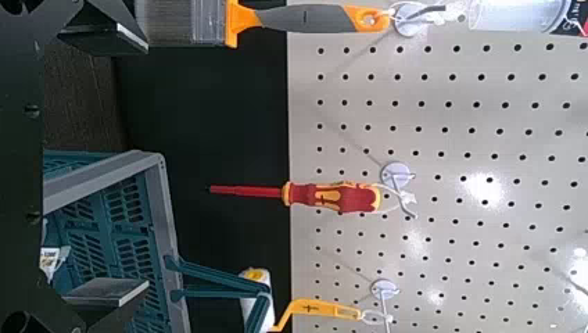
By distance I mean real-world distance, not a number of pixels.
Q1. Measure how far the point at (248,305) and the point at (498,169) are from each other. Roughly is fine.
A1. Approximately 34 centimetres

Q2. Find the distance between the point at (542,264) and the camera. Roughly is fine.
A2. Approximately 37 centimetres

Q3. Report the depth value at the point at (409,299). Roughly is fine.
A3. Approximately 43 centimetres

